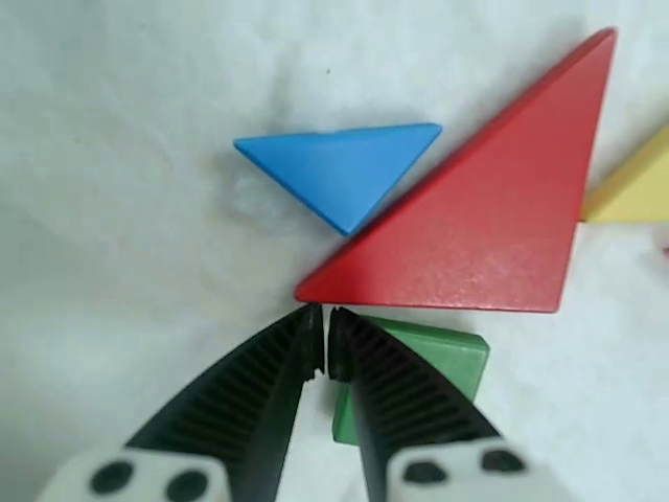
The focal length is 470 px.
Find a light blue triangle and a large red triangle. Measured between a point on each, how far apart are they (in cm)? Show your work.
Light blue triangle: at (340, 168), depth: about 10.9 cm
Large red triangle: at (481, 231), depth: about 11.9 cm
Difference across the image: about 3.8 cm
Depth difference = 11.9 - 10.9 = 1.0 cm
Straight-line distance = sqrt(difference across the image^2 + depth difference^2) = sqrt(3.8^2 + 1.0^2) = 3.9 cm
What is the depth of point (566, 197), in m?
0.118
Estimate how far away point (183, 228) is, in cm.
11.9
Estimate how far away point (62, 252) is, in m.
0.118
